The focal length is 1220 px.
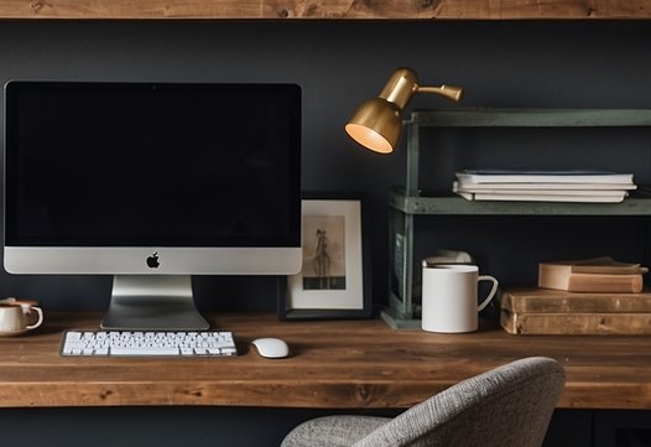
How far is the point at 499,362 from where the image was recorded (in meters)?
2.33

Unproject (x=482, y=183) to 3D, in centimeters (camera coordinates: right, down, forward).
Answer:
(33, -8, 261)

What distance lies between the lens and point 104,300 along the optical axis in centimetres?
280

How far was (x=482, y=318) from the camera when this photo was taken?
2.77 metres

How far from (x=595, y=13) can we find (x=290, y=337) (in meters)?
0.92

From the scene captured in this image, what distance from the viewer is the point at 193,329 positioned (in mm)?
2495

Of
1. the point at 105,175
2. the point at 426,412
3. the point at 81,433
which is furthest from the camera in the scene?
the point at 105,175

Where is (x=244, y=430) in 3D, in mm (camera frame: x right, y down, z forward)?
(-148, 372, 2224)

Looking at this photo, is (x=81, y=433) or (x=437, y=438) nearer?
(x=437, y=438)

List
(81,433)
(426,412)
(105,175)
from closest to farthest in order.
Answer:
(426,412) → (81,433) → (105,175)

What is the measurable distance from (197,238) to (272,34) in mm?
524

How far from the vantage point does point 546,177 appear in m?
2.63

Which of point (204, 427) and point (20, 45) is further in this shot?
point (20, 45)

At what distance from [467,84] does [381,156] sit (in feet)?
0.84

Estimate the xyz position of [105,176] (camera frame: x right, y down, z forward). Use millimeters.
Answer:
(-465, -99, 2563)

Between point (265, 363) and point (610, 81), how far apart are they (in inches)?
44.5

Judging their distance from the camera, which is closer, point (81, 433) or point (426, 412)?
point (426, 412)

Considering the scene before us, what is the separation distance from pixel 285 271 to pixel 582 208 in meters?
0.64

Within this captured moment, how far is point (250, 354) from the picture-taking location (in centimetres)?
237

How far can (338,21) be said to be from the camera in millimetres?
2728

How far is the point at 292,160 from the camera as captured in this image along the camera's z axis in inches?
103

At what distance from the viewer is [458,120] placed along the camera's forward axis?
8.69 feet

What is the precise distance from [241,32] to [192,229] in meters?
0.49
